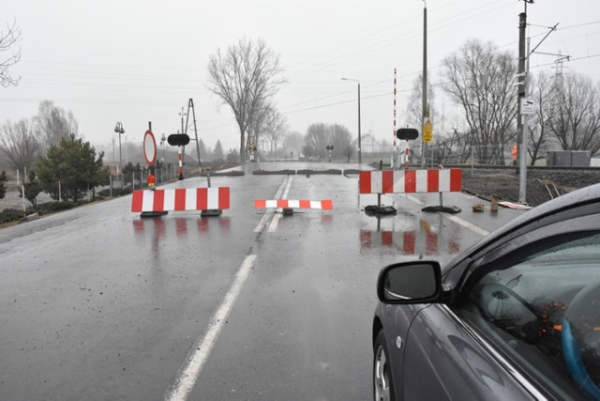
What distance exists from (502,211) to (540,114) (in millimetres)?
44065

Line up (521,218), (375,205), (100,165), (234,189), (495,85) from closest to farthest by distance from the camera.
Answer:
(521,218) → (375,205) → (234,189) → (100,165) → (495,85)

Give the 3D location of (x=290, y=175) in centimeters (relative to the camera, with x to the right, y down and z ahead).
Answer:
(-60, -155, 2819)

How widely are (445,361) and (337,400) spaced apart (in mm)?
1545

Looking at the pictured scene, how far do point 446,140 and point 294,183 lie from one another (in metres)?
30.5

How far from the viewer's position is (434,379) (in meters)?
1.74

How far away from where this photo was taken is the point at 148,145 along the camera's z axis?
457 inches

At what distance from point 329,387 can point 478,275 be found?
170cm

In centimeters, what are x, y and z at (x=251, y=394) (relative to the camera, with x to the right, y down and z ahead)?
(-33, 133, 314)

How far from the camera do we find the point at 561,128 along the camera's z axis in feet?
161

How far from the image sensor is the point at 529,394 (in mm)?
1330

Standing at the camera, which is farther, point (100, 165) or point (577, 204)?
point (100, 165)

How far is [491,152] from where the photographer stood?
3834 centimetres

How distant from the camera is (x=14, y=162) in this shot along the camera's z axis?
54.9 m

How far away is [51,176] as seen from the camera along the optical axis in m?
22.6

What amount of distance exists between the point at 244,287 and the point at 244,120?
69219mm

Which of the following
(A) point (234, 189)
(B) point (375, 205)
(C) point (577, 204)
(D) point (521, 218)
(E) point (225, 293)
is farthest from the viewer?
(A) point (234, 189)

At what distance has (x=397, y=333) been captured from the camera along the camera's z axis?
7.64ft

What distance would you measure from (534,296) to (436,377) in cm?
48

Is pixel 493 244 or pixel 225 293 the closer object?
pixel 493 244

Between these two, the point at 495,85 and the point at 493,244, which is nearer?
the point at 493,244

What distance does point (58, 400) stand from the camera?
10.2 feet

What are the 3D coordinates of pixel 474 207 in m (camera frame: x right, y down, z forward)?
(4.35, 0.16, 11.45)
